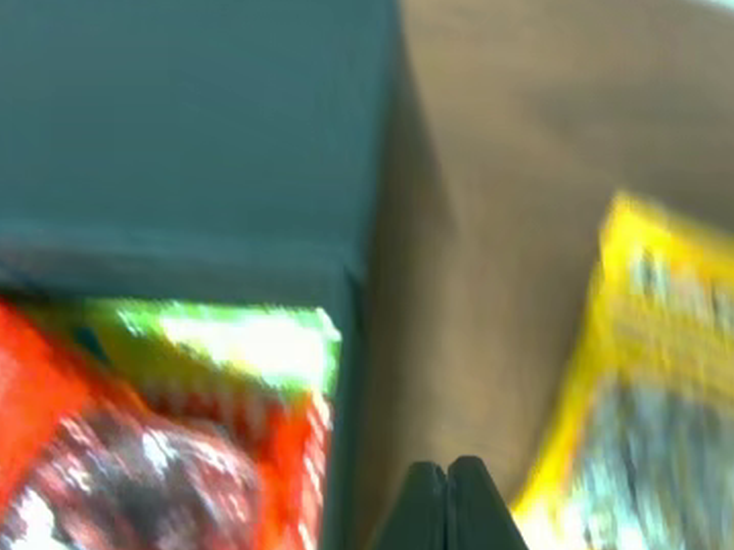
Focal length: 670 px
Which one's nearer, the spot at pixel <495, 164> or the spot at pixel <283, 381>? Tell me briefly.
The spot at pixel <283, 381>.

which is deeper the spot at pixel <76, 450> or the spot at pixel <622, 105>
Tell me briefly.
The spot at pixel <622, 105>.

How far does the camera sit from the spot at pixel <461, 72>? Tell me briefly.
323 millimetres or so.

